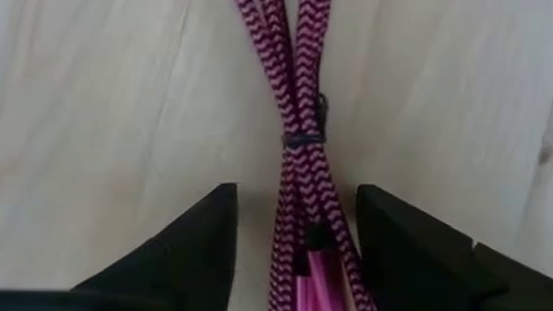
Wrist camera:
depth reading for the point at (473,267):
0.068 m.
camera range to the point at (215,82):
0.109 m.
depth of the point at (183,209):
0.112 m.
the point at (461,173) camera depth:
0.112 m.
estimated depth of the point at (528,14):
0.109 m.
